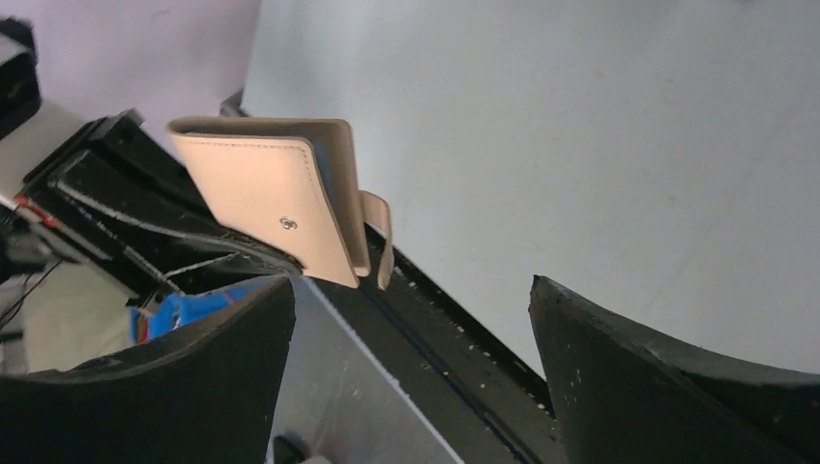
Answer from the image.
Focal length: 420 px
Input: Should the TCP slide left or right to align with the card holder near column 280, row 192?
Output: Left.
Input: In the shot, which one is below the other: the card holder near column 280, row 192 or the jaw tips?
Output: The jaw tips.
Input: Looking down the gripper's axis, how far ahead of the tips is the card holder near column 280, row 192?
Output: 2.2in.
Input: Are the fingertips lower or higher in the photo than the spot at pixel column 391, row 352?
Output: Higher.
